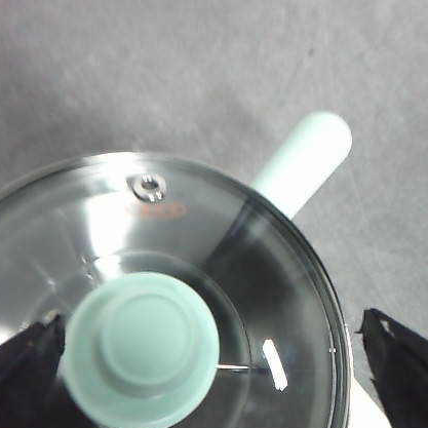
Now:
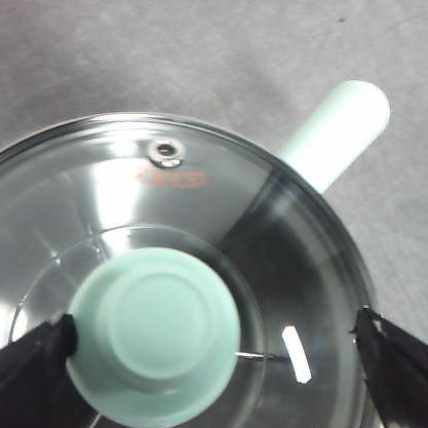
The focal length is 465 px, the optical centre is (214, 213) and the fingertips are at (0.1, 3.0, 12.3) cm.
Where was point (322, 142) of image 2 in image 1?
[293, 169]
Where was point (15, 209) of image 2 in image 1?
[15, 244]
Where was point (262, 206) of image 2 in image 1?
[239, 231]
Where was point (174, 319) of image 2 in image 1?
[161, 334]
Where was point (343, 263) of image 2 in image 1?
[312, 280]
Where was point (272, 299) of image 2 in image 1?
[253, 314]
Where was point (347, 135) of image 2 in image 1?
[314, 162]
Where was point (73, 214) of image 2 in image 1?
[67, 245]
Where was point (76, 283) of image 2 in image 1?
[71, 308]
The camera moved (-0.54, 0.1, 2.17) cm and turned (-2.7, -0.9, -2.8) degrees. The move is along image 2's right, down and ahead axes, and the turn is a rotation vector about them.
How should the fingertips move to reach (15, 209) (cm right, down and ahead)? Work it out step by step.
Match in image 1: (15, 244)
Lens distortion: small
Without the rotation = (15, 244) rotated by (2.7, 0.9, 2.8) degrees = (23, 212)
Shift in x = 23 - 15 = 8 px, too small to triangulate
Estimated depth ≈ 16.1 cm
Right of the camera = (x - centre x) × depth / focal length = (15 - 214) × 16.1 / 465 = -6.9 cm
Down from the camera = (y - centre y) × depth / focal length = (209 - 213) × 16.1 / 465 = -0.1 cm
Offset = (right, down, depth) - fingertips = (-6.9, -0.1, 16.1) - (0.1, 3.0, 12.3) = (-7.0, -3.1, 3.8) cm
Is that point where the fingertips would close? no
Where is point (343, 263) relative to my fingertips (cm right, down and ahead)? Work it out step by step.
Match in image 1: (312, 280)
Lens distortion: small
Without the rotation = (312, 280) rotated by (2.7, 0.9, 2.8) degrees = (316, 263)
Shift in x = 316 - 343 = -27 px
Pixels from centre = 316 - 214 = 102 px
Depth = (focal length × move right - pixels from centre × move ahead) / shift = (465 × (-0.54) - 102 × 2.17) / (-27) = (-251.1 - 221.34) / (-27) = -472.44 / (-27) = 17.5 cm
Right of the camera = (x - centre x) × depth / focal length = (343 - 214) × 17.5 / 465 = 4.9 cm
Down from the camera = (y - centre y) × depth / focal length = (263 - 213) × 17.5 / 465 = 1.9 cm
Offset = (right, down, depth) - fingertips = (4.9, 1.9, 17.5) - (0.1, 3.0, 12.3) = (4.8, -1.1, 5.2) cm
Is that point where the fingertips would close? no
